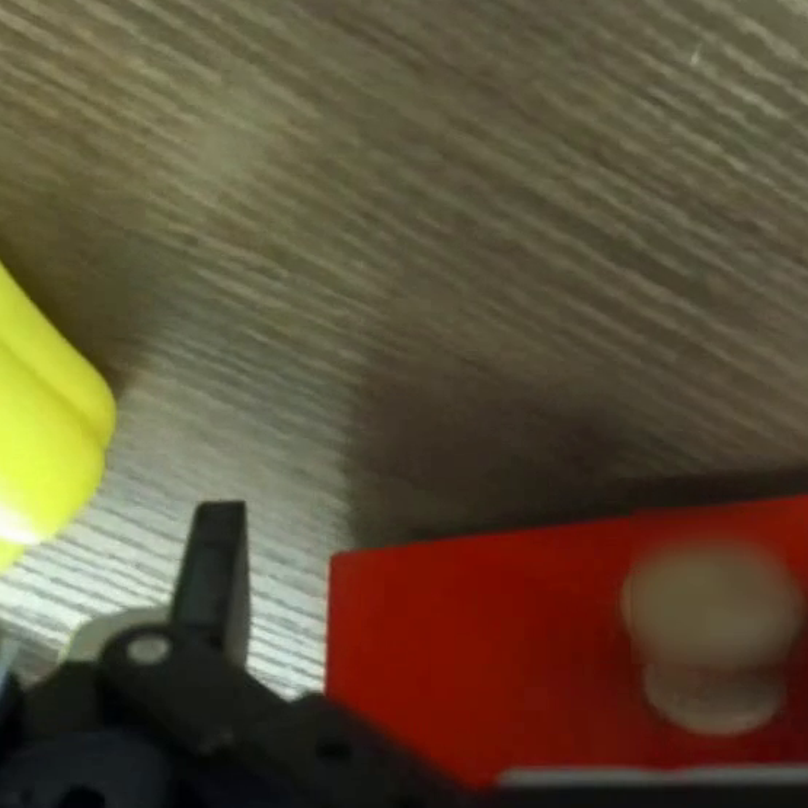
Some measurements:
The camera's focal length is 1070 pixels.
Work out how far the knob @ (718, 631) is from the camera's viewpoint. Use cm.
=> 15.4 cm
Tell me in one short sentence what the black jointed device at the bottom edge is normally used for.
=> It is normally used for gripping and picking up objects.
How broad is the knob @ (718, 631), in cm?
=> 2.4 cm
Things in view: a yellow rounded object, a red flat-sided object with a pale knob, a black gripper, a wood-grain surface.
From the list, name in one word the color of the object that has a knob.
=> Red
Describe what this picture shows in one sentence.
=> A close-up view of a grayish-brown wood-grain surface with a shiny yellow rounded object at the left, a red object with a pale knob at the lower right, and part of a black gripper at the bottom.
